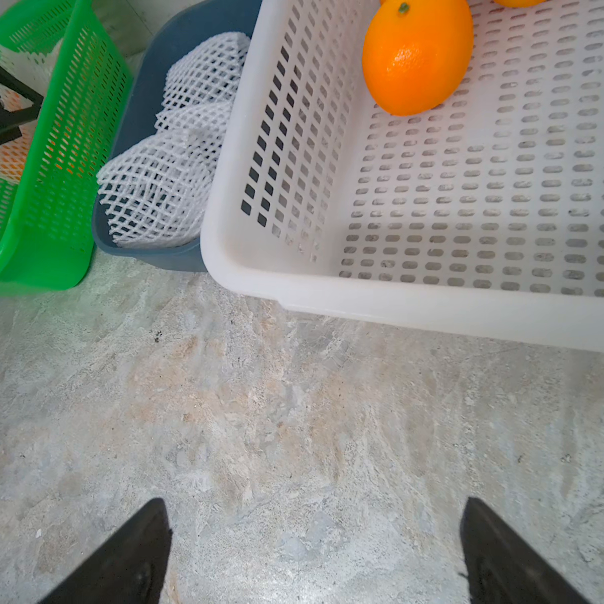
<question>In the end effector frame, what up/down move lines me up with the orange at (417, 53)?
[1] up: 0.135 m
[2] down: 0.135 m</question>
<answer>[1] up: 0.135 m</answer>
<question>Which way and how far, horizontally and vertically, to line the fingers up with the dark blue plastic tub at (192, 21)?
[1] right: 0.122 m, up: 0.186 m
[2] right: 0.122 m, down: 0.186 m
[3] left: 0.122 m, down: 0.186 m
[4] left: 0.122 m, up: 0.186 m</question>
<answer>[4] left: 0.122 m, up: 0.186 m</answer>
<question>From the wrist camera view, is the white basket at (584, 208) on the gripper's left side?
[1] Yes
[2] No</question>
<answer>[2] No</answer>
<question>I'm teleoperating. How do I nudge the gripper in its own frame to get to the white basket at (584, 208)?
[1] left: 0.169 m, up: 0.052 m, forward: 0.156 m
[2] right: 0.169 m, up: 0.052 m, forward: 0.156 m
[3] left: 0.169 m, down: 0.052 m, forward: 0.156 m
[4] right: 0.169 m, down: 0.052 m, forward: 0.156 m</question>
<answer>[2] right: 0.169 m, up: 0.052 m, forward: 0.156 m</answer>
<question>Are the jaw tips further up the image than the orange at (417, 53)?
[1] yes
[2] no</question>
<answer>[2] no</answer>
